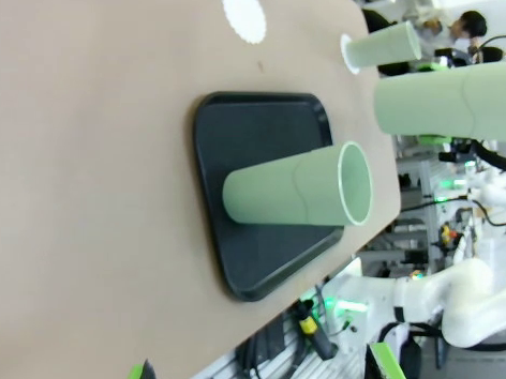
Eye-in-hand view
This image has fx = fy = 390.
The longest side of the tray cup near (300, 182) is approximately 6.9 in.
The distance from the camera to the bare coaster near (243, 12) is 20.7 in.
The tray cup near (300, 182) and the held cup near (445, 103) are 6.9 in apart.
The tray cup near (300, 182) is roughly 2.8 in across.
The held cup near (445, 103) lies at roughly 13.9 in from the camera.
